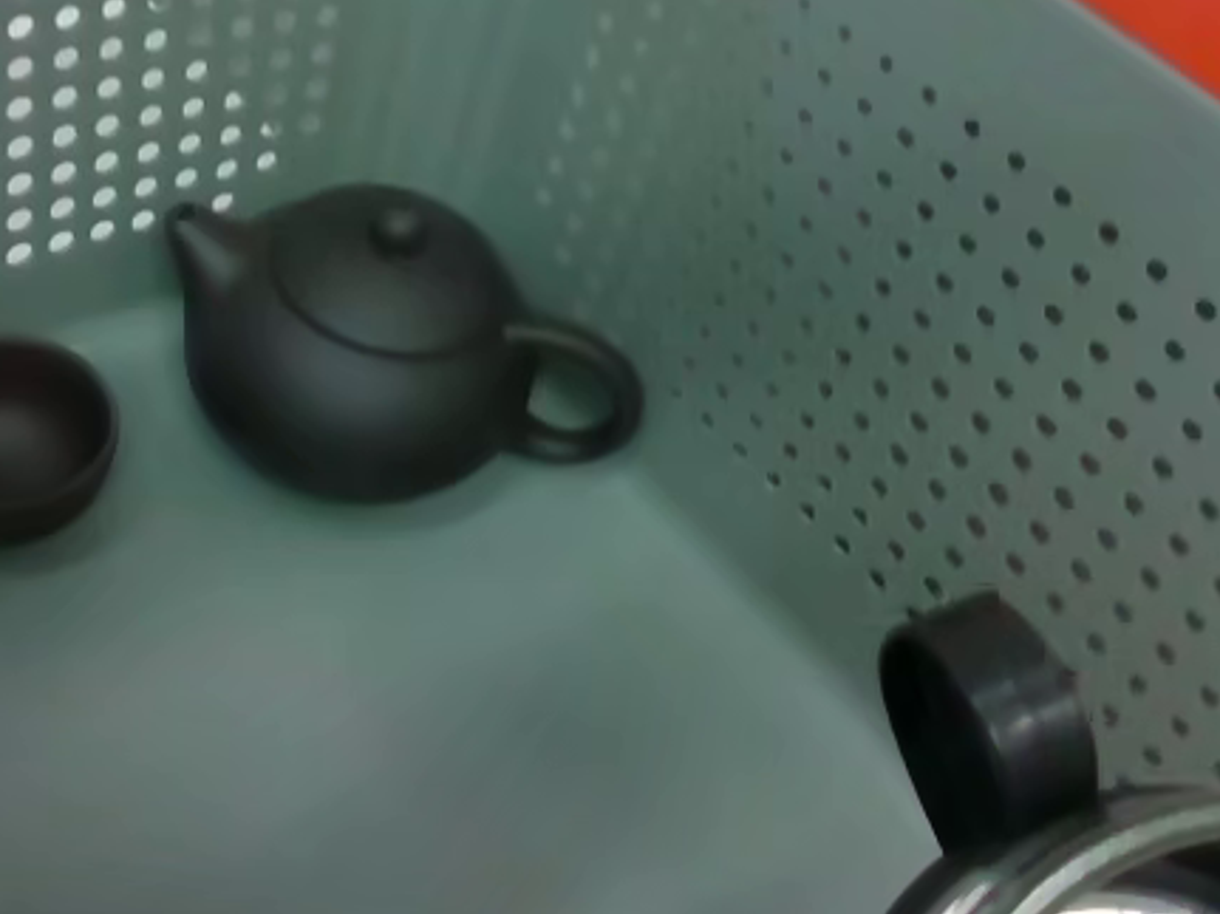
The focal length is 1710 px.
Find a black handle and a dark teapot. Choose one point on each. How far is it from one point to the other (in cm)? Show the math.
Black handle: pixel (539, 440), depth ≈ 40.1 cm
Dark teapot: pixel (363, 340), depth ≈ 36.4 cm
Gap across the image ≈ 4.7 cm
Depth gap = 40.1 - 36.4 = 3.7 cm
Distance = sqrt(gap across the image^2 + depth gap^2) = sqrt(4.7^2 + 3.7^2) = 6.0 cm
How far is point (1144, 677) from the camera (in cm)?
31.3
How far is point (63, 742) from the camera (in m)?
0.338
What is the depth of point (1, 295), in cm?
38.5
